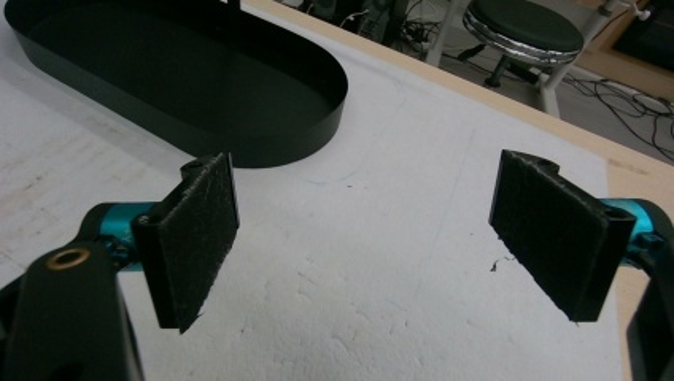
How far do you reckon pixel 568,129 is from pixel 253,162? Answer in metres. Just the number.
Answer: 0.35
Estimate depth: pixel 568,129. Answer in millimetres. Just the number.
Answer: 379
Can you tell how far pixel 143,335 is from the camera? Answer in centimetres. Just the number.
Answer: 16
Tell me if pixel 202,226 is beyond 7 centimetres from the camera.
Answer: Yes
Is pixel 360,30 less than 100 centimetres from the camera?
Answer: No
